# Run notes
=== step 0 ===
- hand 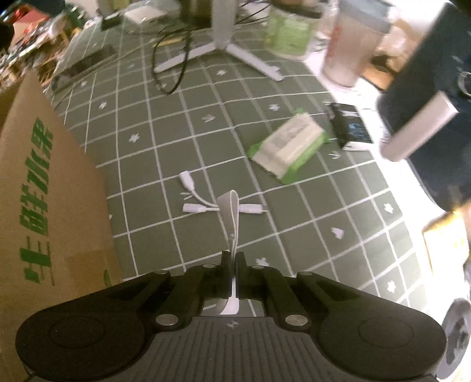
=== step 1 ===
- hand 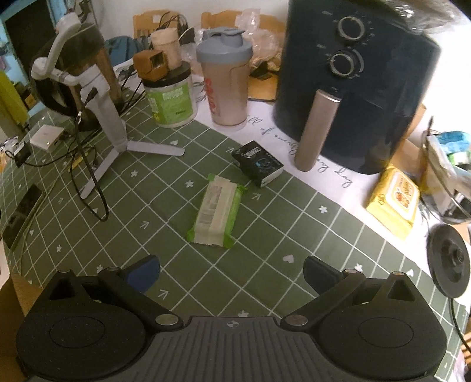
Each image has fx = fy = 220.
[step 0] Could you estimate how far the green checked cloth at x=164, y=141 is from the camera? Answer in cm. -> 25.9 centimeters
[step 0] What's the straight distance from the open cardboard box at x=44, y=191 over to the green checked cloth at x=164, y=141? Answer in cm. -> 17.9 centimeters
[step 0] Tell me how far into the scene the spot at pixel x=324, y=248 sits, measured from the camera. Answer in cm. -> 22.5 centimeters
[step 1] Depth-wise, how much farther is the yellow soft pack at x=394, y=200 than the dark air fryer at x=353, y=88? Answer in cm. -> 5.1 centimeters
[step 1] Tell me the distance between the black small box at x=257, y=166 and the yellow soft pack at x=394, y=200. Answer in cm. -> 23.4 centimeters
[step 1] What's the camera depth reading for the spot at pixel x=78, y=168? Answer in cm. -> 38.6 centimeters
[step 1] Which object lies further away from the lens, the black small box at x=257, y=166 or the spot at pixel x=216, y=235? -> The black small box at x=257, y=166
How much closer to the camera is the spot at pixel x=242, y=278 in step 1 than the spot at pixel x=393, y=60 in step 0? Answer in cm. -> 9.6 centimeters
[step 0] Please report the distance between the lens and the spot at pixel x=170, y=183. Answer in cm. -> 23.9 centimeters
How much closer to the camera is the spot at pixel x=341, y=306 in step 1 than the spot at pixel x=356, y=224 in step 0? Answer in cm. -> 17.3 centimeters
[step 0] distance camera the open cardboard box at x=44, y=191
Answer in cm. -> 9.8 centimeters
